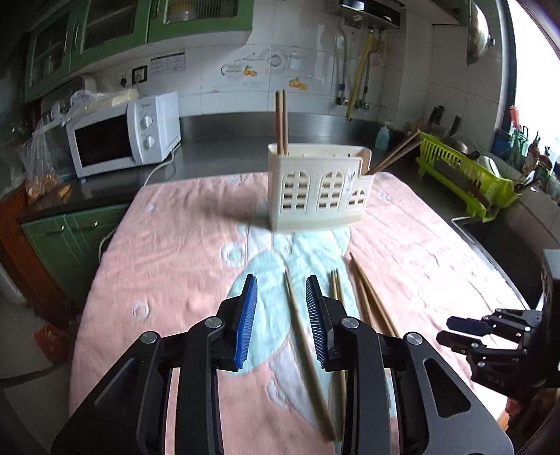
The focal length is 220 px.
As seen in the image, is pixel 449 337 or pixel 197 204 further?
pixel 197 204

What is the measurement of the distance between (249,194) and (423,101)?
3.875 ft

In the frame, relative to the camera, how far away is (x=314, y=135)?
108.3cm

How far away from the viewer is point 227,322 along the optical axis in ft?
0.26

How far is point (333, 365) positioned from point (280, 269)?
258mm

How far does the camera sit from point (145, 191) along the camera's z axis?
49.3cm

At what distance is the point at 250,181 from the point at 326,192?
0.826 ft

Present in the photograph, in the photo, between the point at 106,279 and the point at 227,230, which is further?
the point at 227,230

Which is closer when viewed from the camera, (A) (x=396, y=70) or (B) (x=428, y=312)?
(B) (x=428, y=312)

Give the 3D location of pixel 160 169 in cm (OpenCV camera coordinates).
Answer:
(-40.1, -19.3, 63.0)

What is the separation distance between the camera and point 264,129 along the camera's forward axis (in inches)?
39.80

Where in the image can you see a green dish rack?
[466, 175]

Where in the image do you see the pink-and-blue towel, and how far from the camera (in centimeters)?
[174, 245], 34.1 centimeters

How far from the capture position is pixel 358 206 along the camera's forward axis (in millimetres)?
399

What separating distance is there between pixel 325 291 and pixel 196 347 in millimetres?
253

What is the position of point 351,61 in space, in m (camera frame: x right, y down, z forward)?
(0.380, -0.881, 0.856)

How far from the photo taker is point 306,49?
79.7 cm

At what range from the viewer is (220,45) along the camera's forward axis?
2.329 feet

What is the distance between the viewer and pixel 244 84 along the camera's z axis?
2.836 feet
